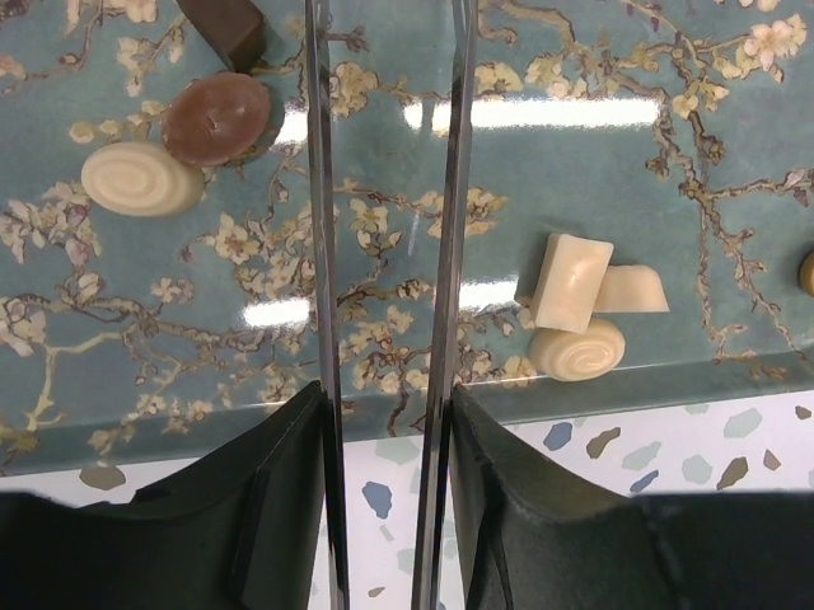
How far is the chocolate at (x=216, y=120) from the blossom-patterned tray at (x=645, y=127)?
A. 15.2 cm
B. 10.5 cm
A
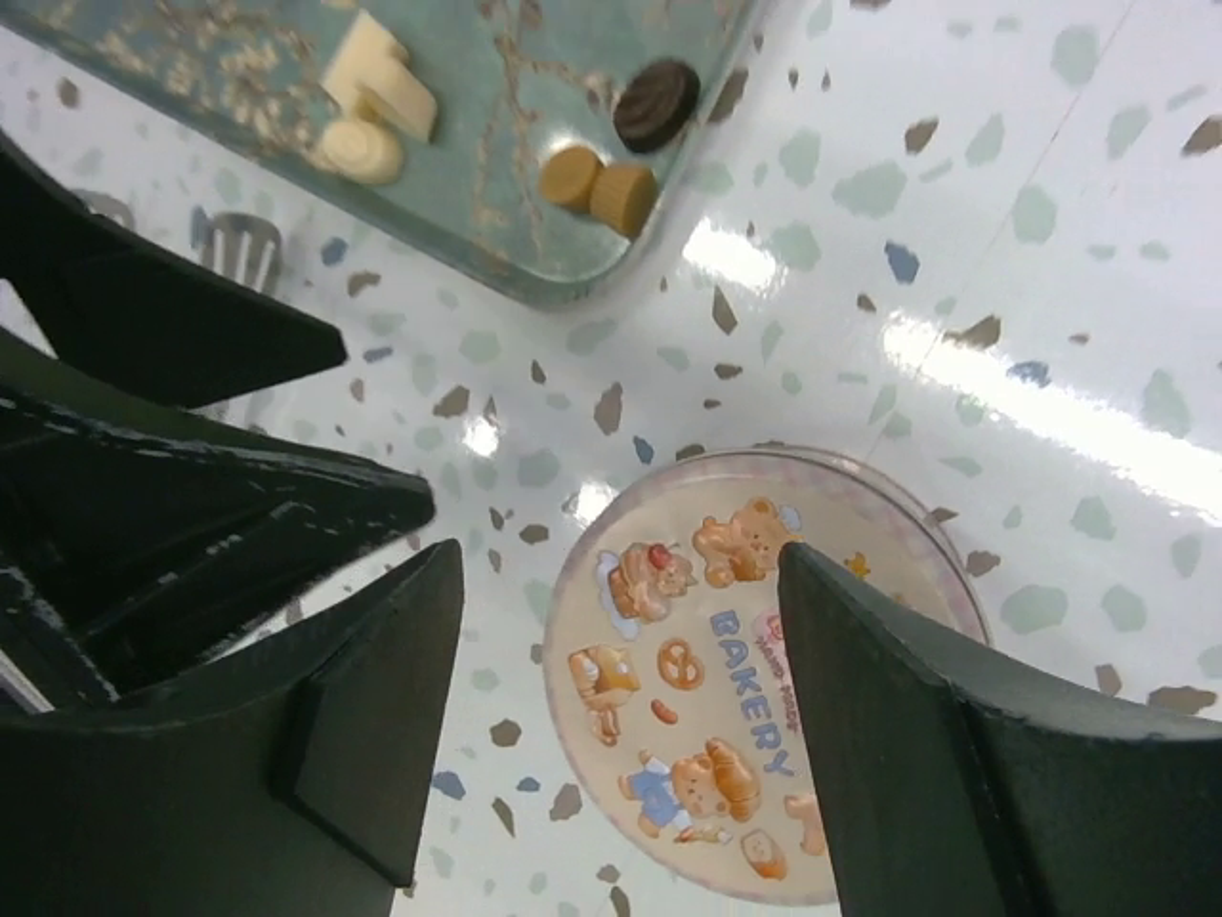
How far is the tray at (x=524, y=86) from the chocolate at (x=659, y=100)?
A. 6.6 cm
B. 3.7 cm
A
